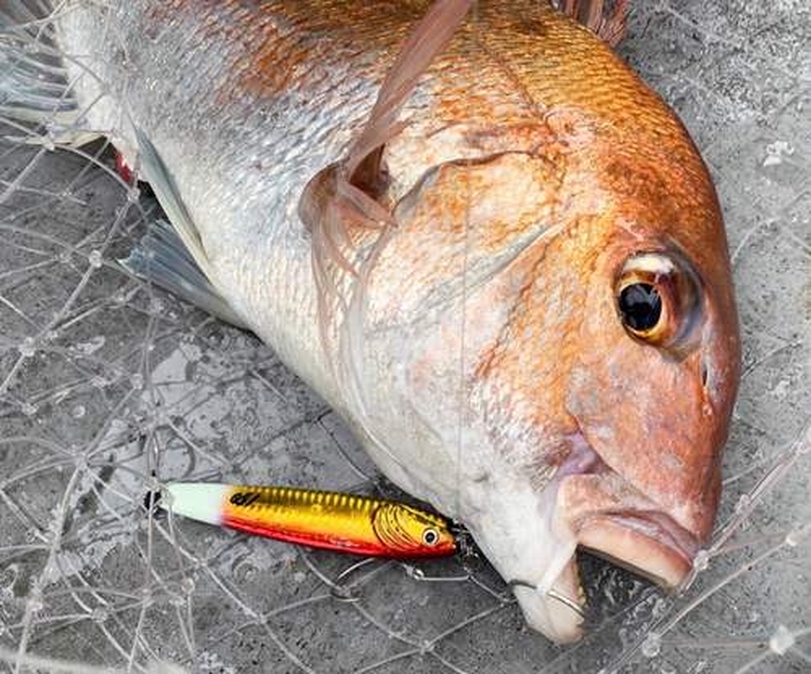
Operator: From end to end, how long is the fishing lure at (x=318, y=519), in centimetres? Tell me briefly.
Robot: 10.5 centimeters or so.
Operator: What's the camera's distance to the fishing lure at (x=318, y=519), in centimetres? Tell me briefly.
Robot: Depth: 49.0 centimeters.
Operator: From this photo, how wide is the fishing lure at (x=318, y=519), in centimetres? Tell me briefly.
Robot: Just about 1.9 centimeters.
